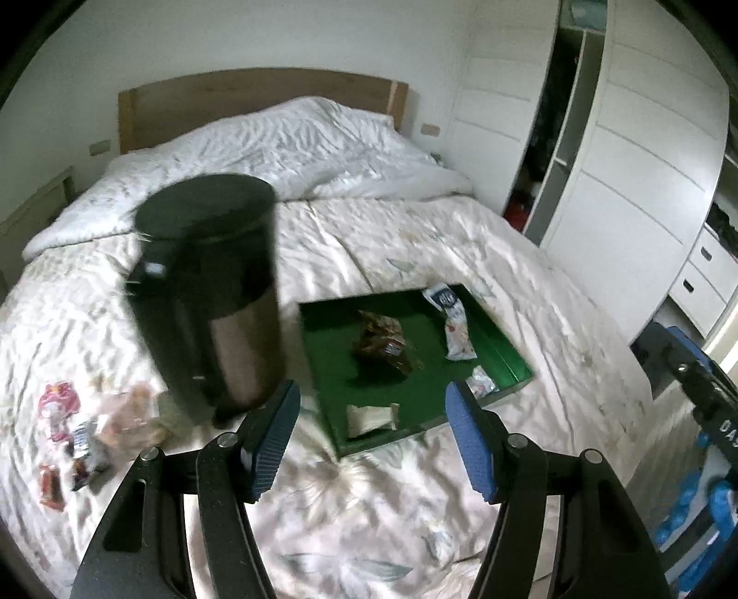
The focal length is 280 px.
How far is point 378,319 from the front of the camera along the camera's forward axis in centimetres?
36.6

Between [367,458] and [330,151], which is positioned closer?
[367,458]

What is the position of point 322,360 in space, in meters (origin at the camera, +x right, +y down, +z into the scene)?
(-0.063, 0.065, 0.370)

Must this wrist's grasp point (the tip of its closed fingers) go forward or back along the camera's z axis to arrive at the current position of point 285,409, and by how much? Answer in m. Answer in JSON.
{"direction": "back", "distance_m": 0.032}

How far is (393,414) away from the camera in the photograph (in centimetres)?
30.9

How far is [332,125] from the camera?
46.62 inches

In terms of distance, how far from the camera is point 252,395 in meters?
0.294

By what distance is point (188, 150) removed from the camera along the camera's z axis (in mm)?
939

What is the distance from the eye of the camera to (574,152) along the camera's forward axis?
1.108 meters

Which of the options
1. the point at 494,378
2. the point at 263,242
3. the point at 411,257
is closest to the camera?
the point at 263,242

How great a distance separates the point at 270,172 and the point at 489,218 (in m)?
0.747

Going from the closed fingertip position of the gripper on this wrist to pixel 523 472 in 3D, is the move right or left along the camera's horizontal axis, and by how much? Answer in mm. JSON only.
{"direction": "right", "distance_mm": 40}

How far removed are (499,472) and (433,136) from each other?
2.344 m

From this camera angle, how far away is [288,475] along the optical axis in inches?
9.73

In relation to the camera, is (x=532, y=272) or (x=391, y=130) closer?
(x=532, y=272)

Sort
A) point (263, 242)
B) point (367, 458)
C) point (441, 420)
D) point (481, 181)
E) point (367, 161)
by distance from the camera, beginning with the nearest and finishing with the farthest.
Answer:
1. point (263, 242)
2. point (367, 458)
3. point (441, 420)
4. point (367, 161)
5. point (481, 181)

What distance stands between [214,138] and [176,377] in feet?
4.344

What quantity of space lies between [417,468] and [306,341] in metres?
0.210

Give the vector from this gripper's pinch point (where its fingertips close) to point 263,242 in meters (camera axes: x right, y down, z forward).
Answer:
(-0.083, -0.088, 0.075)

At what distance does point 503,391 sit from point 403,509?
8.09 inches

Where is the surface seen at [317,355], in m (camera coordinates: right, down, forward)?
(-0.071, 0.059, 0.375)

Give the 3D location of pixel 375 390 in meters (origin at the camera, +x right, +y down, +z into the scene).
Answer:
(0.007, 0.100, 0.352)

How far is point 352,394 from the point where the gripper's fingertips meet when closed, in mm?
222

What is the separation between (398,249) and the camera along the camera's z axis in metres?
0.615

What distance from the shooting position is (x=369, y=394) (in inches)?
13.55

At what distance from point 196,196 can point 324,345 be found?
0.260 metres

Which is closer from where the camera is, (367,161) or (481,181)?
(367,161)
